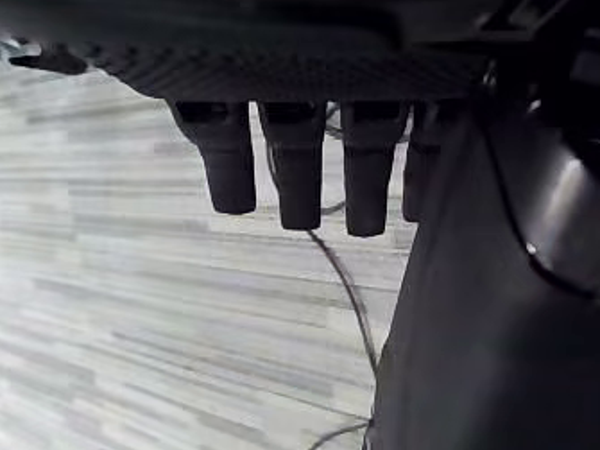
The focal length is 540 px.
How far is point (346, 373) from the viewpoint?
30.29 inches

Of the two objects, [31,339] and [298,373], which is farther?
[31,339]

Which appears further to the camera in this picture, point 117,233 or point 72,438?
point 72,438

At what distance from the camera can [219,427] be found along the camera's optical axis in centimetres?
98.2

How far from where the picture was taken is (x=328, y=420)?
0.81m

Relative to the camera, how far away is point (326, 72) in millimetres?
75

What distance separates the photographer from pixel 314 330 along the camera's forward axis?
0.80 m

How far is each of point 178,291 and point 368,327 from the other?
403 mm

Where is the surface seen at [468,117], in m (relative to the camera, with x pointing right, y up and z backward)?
(0.021, 0.013, -0.067)

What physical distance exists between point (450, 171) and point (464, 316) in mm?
19

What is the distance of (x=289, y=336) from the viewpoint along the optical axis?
32.79 inches

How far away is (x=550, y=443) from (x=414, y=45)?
51mm

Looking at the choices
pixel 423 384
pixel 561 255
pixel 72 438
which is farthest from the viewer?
pixel 72 438

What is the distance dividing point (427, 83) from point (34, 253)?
1.39 meters

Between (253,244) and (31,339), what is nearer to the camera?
(253,244)

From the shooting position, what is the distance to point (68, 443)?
4.565 ft

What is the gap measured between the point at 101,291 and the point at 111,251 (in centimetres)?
10.5

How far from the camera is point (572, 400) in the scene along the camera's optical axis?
5.9 centimetres

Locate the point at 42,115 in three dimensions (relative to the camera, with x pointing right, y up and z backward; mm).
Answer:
(-507, 213, -1193)

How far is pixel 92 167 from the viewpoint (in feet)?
3.62

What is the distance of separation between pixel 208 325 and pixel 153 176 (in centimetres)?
27.2

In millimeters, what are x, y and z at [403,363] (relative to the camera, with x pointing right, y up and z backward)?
(16, -21, -80)

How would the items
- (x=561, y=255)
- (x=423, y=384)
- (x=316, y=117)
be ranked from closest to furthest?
(x=561, y=255) → (x=423, y=384) → (x=316, y=117)
